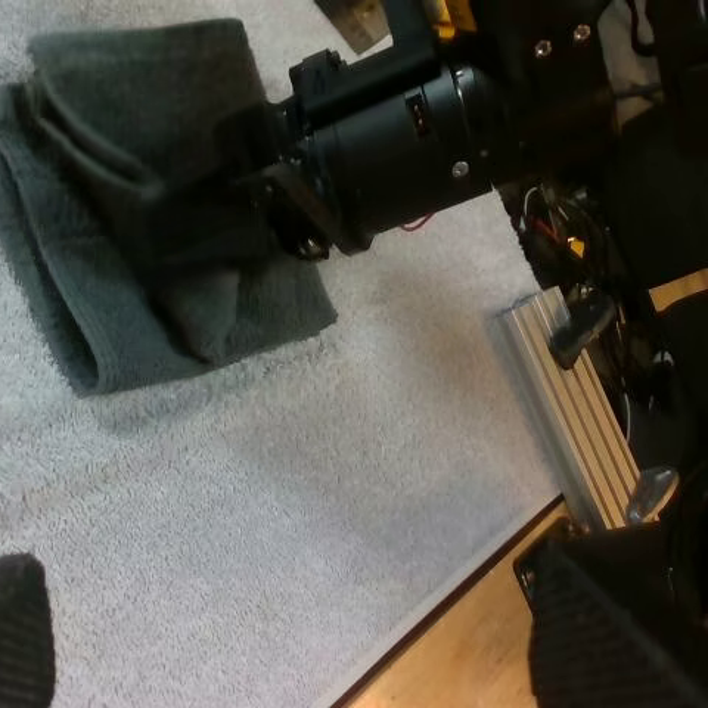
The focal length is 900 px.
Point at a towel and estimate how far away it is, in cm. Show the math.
Location: (74, 151)
Endpoints: (81, 33), (191, 376)
Size in the image = sqrt((191 - 81)^2 + (376 - 33)^2) = 360 px
Actual size: about 15.6 cm
Depth = focal length * actual size / size in the image = 900 * 15.6 / 360 = 39.0 cm
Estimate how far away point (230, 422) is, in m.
0.415
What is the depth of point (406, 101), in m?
0.300
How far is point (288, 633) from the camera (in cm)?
40.4
